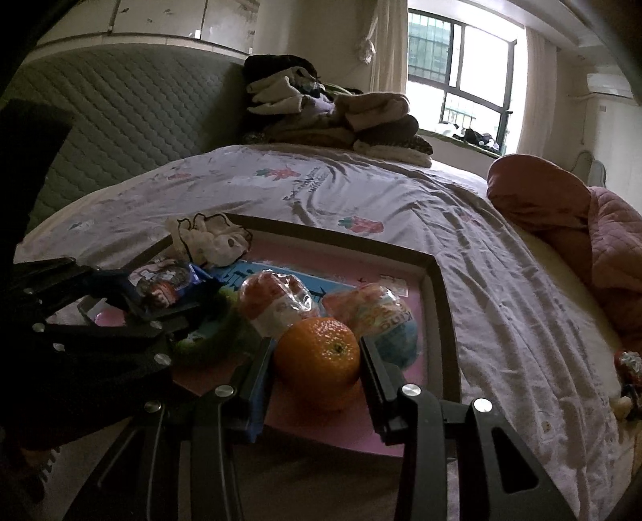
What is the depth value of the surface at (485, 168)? 2089 mm
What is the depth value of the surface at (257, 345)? 160 mm
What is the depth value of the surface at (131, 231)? 306 mm
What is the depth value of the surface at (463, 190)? 581 mm
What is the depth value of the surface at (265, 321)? 147 mm
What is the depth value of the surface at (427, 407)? 64 mm
